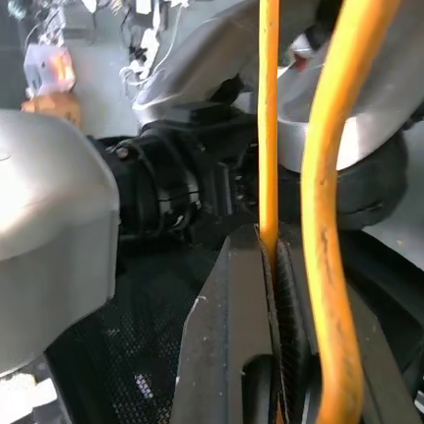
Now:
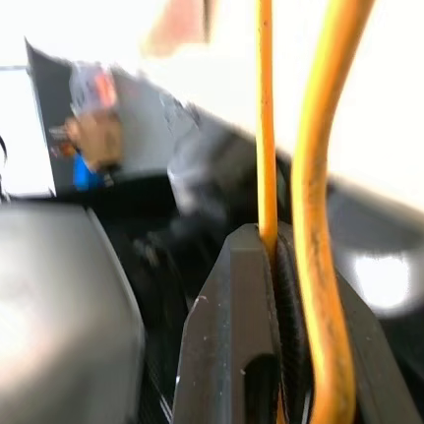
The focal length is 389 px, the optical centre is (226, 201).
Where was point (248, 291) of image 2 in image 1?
on the gripper
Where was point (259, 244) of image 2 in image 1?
on the gripper
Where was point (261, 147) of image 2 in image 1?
moved
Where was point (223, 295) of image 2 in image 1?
on the gripper
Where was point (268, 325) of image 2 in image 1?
on the gripper
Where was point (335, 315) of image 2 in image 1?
on the gripper
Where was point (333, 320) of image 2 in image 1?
on the gripper
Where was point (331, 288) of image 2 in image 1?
on the gripper
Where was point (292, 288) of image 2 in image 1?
on the gripper
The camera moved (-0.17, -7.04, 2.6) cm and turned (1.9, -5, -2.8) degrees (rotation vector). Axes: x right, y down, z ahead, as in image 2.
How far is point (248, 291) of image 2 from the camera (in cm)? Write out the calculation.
Match in image 1: it moves with the camera, so can't triangulate
Depth ≈ 6.6 cm
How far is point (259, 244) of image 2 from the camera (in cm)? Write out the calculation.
Match in image 1: it moves with the camera, so can't triangulate
Depth ≈ 7.9 cm
